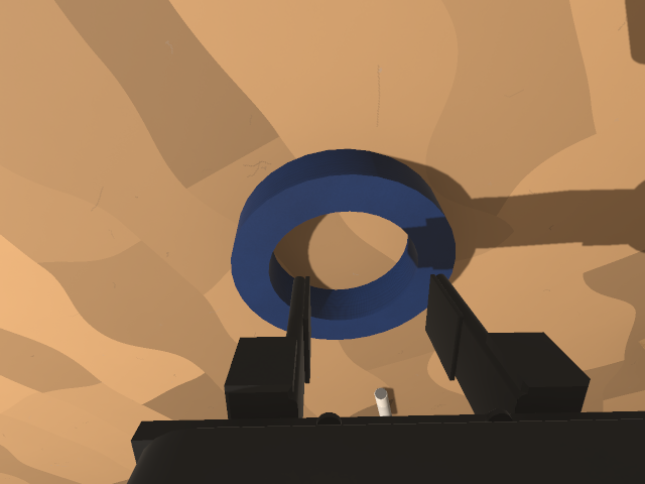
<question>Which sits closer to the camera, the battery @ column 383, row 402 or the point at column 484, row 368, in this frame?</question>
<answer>the point at column 484, row 368</answer>
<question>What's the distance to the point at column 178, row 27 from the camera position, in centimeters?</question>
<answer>14.0 centimeters</answer>
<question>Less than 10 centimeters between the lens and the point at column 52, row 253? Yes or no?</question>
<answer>no</answer>
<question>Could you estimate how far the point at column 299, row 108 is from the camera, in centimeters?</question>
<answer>16.1 centimeters</answer>
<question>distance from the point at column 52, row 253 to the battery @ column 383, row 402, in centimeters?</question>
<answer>25.5 centimeters</answer>
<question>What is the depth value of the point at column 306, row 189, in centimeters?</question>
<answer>15.9 centimeters</answer>
